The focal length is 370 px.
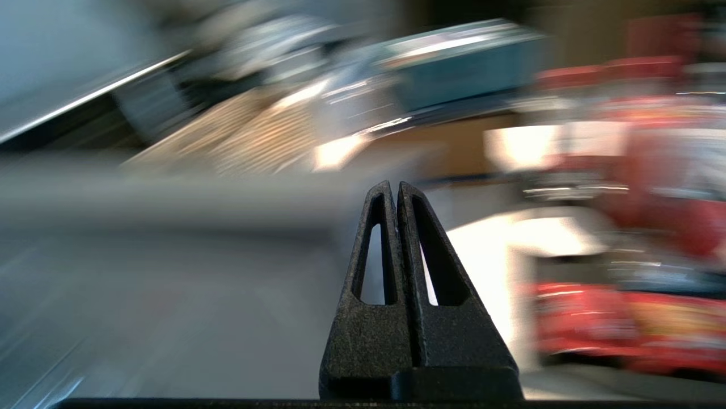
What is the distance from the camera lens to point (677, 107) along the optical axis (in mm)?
444

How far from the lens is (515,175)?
70.2 cm
